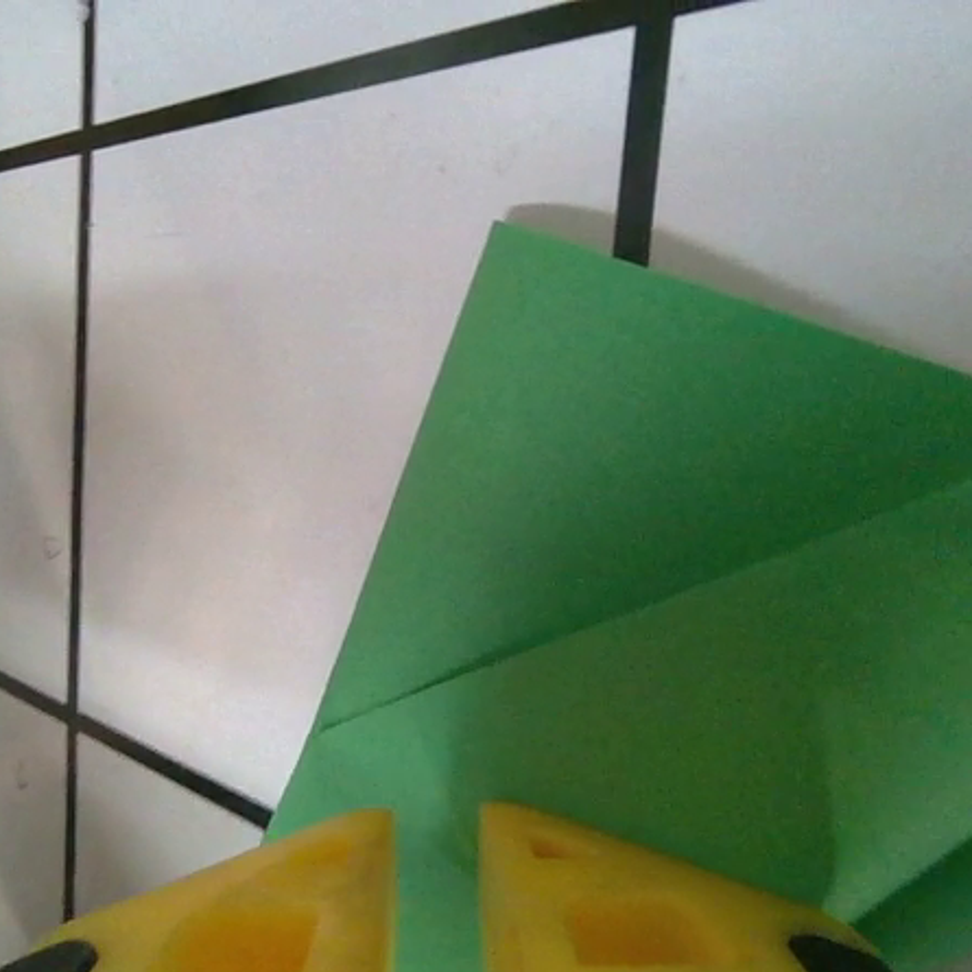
Give the distance from the end effector fingertips to the green paper at <739, 588>. Report lengths in inches. Leave out the unit.
Answer:
1.7
